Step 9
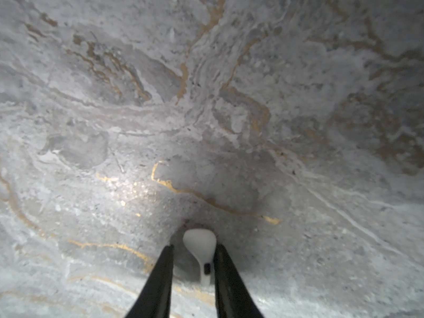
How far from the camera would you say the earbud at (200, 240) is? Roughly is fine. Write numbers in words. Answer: nine centimetres
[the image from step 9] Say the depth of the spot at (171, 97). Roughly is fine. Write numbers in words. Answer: eight centimetres
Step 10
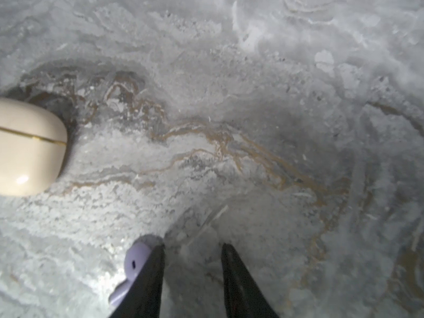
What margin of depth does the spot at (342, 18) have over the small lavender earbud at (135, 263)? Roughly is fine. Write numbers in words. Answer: three centimetres
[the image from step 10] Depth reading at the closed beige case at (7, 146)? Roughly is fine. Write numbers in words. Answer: seven centimetres
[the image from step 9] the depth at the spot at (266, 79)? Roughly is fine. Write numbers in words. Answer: eight centimetres
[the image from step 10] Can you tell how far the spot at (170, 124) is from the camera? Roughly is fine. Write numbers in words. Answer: ten centimetres
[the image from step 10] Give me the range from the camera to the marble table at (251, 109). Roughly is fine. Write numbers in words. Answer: eleven centimetres
